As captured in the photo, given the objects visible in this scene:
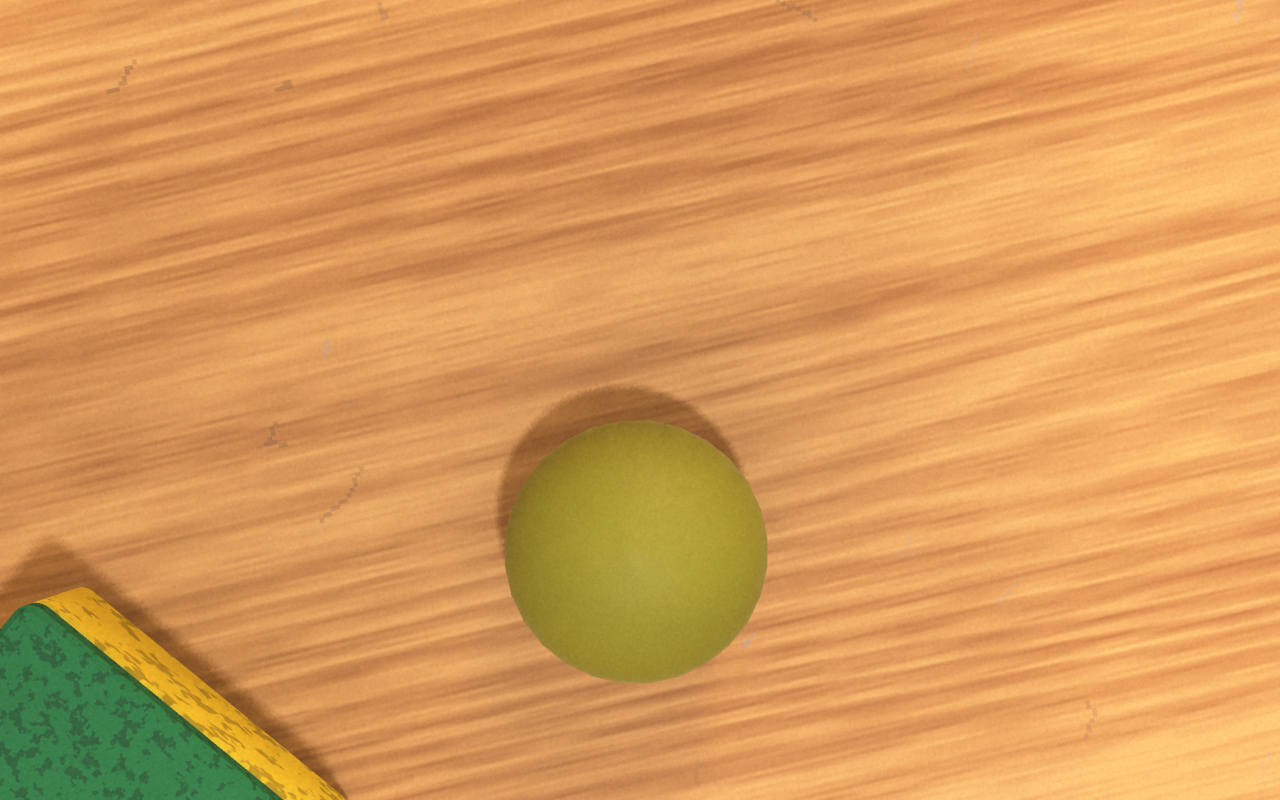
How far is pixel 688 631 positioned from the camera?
0.355 metres

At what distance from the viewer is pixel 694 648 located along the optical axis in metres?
0.358

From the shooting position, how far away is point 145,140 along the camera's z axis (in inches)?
15.33

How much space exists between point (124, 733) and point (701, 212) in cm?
12.1

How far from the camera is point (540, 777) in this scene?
0.390 meters

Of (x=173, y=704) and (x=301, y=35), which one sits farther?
(x=301, y=35)

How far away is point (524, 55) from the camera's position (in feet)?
1.278

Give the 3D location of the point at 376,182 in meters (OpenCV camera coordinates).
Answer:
(-0.042, -0.035, 0.389)

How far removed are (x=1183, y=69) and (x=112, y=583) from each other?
0.190m

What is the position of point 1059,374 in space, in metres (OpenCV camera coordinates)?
(0.067, -0.004, 0.389)

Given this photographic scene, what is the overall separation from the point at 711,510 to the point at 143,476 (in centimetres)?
9.6

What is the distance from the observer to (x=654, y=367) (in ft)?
1.278

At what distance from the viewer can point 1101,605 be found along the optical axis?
0.390m

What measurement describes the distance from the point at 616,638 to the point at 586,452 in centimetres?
2.8

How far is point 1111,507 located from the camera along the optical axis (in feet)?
1.278

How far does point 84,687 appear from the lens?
353mm

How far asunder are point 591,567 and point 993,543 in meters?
0.074

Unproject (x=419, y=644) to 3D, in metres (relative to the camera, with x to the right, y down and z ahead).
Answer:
(-0.035, 0.039, 0.390)

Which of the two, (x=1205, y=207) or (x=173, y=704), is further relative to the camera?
(x=1205, y=207)

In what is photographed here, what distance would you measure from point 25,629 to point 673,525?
95 mm
